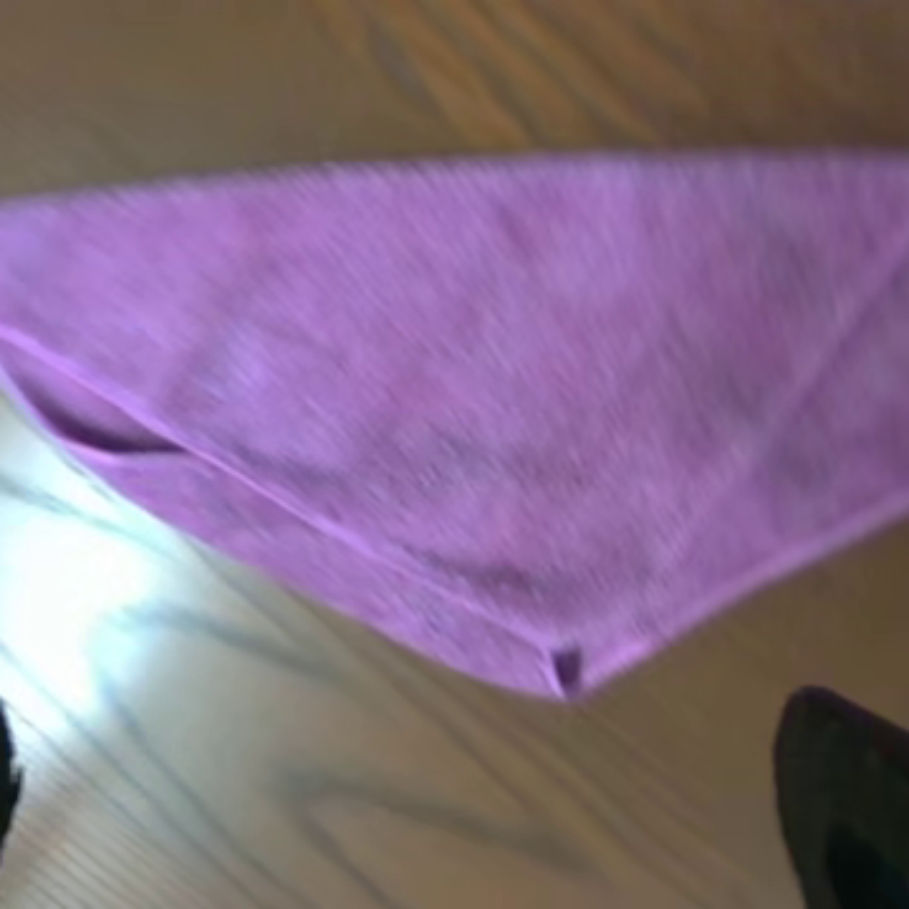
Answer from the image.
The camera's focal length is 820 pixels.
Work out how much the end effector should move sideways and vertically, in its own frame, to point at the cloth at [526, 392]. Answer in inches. 1.9 inches right / 1.0 inches down.
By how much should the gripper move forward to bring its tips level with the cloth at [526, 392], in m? 0.191 meters.
